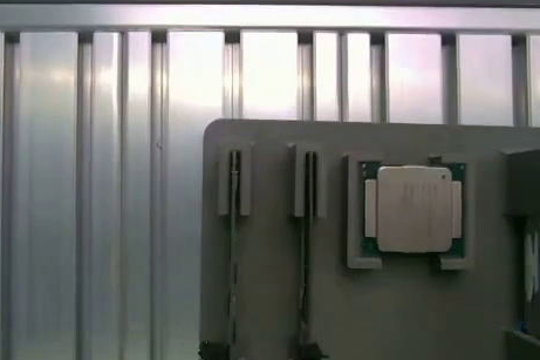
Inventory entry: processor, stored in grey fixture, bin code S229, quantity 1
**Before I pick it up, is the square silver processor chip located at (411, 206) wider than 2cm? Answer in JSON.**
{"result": true}

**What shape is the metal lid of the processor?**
Roughly square with rounded corners

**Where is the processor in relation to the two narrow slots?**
The processor is to the right of the two narrow slots.

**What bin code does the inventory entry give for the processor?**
The bin code given for the processor is S229.

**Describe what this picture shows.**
A dark grey fixture holding a computer processor and some thin upright parts in slots sits over a ridged, shiny metal surface.

